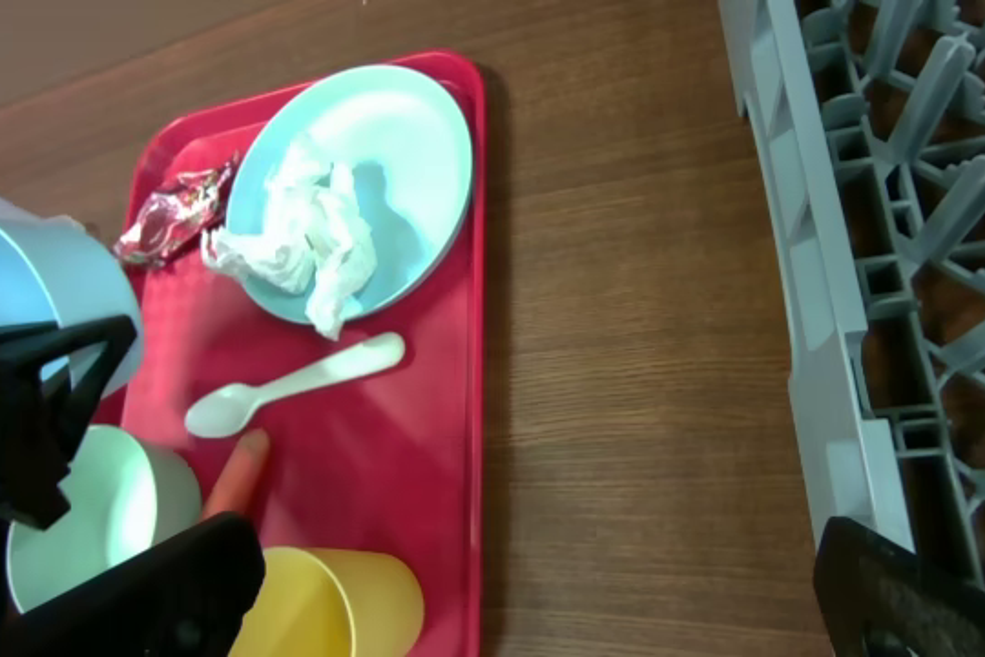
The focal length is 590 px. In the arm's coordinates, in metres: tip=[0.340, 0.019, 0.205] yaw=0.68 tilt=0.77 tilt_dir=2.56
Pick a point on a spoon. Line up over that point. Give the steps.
Spoon: at (292, 387)
Where the gripper would land: (656, 519)
Offset right in the picture: about -0.220 m
Offset up in the picture: about 0.075 m
Picture right, in the arm's axes = (cos(yaw), sin(yaw)) = (cos(0.68), sin(0.68)) = (0.778, 0.629)
Picture up, in the arm's axes = (-sin(yaw), cos(yaw)) = (-0.629, 0.778)
Move = offset right * picture right + offset up * picture up = -0.220 * (0.778, 0.629) + 0.075 * (-0.629, 0.778) = (-0.218, -0.080) m
Target = tip + move = (0.340, 0.019) + (-0.218, -0.080) = (0.122, -0.061) m
Length of the move = sqrt((-0.218)^2 + (-0.080)^2) = 0.232 m
Lined up already (within 0.02 m)? 0.232 >= 0.02, so no
